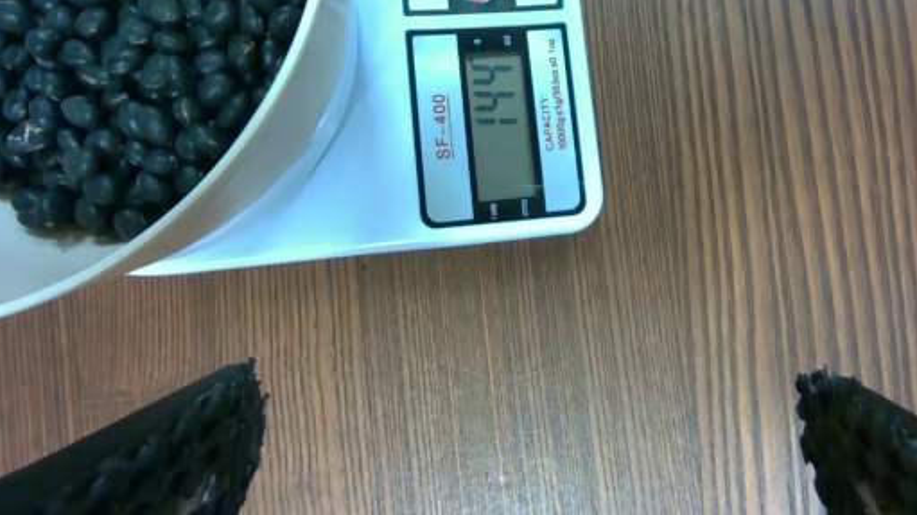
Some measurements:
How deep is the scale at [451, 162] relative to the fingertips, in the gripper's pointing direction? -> about 11.2 cm
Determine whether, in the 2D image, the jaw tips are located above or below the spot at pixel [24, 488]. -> above
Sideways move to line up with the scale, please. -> left 3.2 cm
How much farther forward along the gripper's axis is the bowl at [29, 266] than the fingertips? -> about 5.7 cm
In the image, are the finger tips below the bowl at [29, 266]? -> yes
